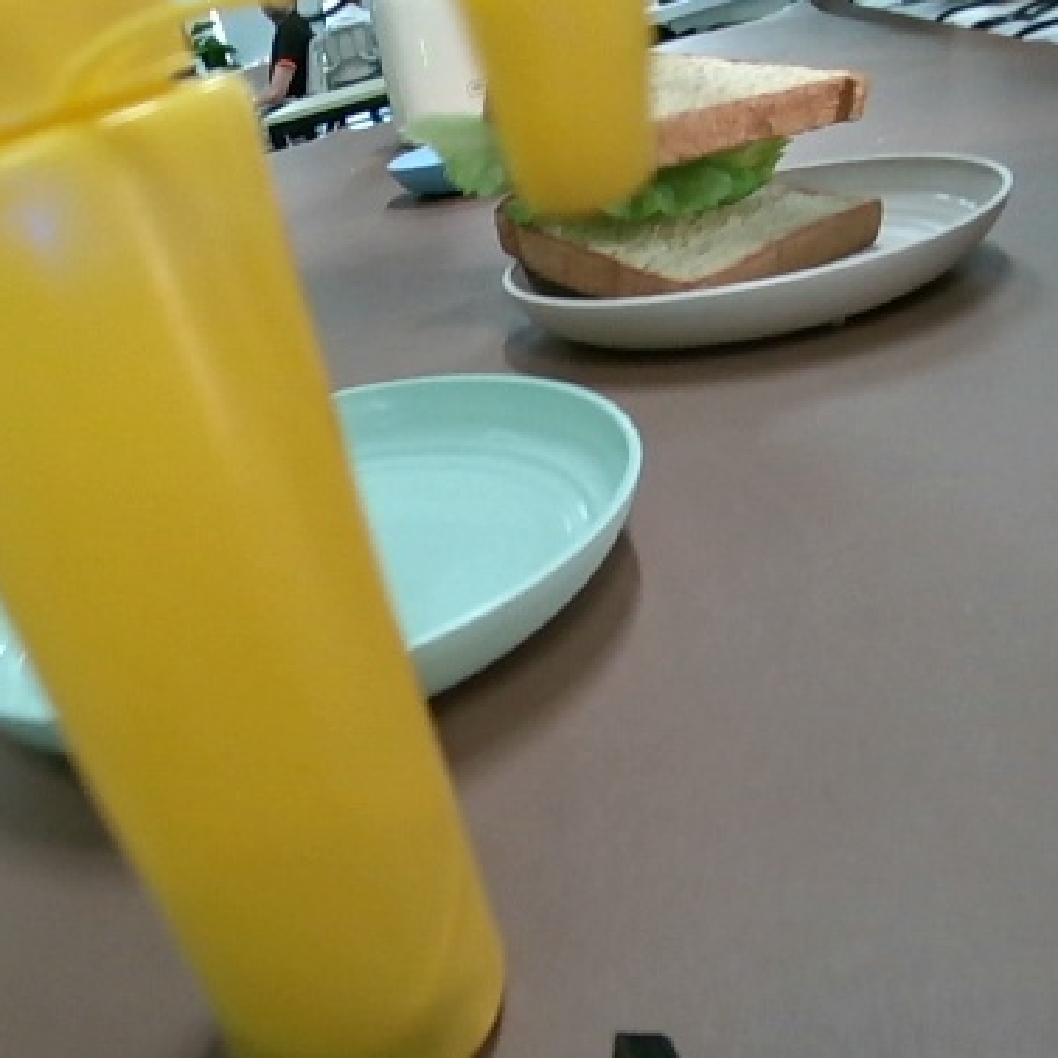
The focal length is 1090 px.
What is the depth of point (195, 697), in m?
0.12
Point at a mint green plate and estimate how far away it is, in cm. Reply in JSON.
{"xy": [498, 481], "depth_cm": 32.5}
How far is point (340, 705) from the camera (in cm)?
12.8
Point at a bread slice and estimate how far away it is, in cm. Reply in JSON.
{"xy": [784, 228], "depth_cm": 42.8}
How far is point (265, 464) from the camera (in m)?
0.11
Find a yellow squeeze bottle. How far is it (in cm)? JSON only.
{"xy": [54, 256], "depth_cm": 9.4}
